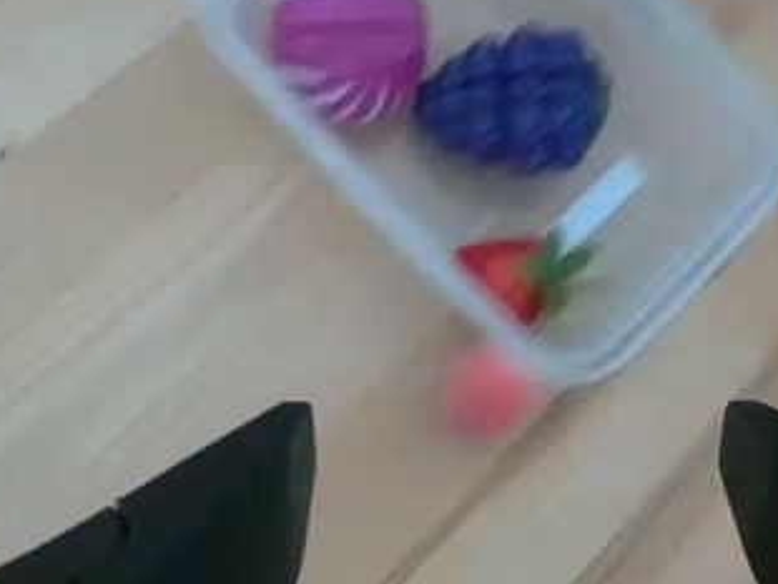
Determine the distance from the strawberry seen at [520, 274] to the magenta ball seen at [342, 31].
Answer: approximately 92 mm
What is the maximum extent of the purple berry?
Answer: approximately 63 mm
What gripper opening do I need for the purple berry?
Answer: approximately 44 mm
